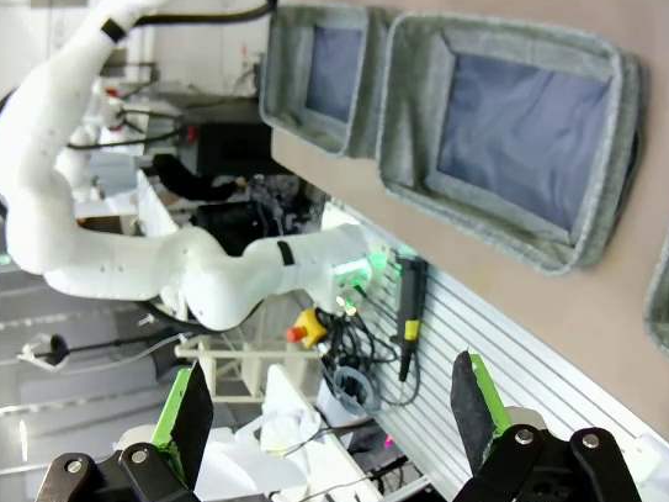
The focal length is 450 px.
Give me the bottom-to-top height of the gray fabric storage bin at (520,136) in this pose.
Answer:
80 mm
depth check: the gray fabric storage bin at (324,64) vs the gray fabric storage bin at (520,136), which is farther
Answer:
the gray fabric storage bin at (324,64)
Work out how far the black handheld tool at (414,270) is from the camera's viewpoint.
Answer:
813 mm
